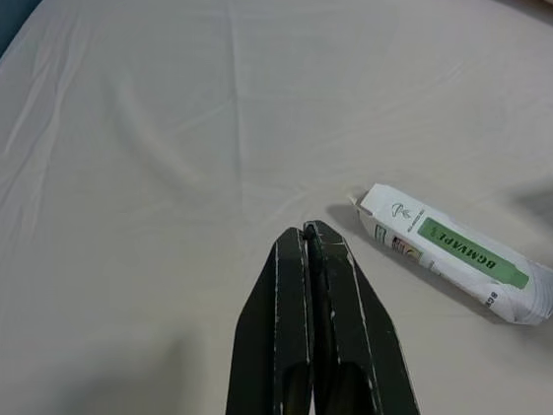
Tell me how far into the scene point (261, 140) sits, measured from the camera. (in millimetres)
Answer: Around 416mm.
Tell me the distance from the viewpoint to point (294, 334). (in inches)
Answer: The depth is 2.7in.
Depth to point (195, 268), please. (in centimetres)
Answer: Point (195, 268) sits about 34.5cm away.
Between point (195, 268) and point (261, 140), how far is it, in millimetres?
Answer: That's roughly 151mm.
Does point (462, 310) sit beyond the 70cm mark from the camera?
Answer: Nope.
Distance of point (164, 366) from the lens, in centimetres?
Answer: Point (164, 366) sits about 30.4cm away.
